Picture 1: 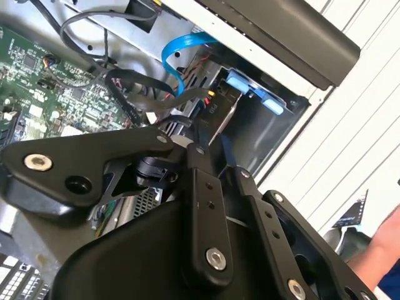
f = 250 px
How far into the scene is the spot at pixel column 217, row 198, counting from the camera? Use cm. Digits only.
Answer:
9
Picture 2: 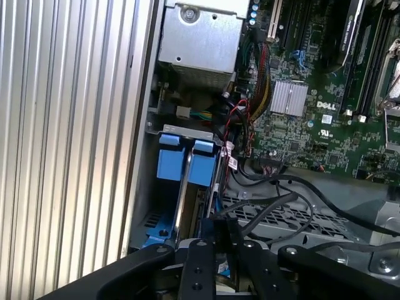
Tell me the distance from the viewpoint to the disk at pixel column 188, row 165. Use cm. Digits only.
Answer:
23
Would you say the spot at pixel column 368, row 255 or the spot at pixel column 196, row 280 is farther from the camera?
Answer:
spot at pixel column 368, row 255
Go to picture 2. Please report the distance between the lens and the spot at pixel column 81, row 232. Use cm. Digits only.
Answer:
40
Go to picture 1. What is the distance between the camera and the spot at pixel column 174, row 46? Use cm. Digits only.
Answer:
16
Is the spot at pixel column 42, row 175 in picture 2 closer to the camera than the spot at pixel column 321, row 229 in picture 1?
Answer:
yes
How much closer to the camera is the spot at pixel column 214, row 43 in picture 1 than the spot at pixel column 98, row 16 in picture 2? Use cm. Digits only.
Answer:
19
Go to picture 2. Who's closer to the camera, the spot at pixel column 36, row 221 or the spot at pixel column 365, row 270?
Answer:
spot at pixel column 365, row 270
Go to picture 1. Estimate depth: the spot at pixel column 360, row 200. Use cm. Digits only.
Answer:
56
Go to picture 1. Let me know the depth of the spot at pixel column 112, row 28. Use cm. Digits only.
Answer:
21
